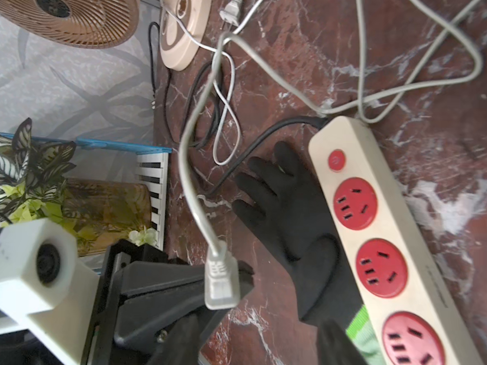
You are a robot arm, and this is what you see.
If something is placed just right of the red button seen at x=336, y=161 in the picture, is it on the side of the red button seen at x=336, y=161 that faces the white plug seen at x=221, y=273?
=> No.
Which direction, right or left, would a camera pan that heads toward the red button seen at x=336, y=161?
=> Right.
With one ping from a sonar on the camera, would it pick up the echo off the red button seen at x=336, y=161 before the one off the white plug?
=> No.
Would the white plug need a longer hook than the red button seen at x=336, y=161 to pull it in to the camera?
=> No.
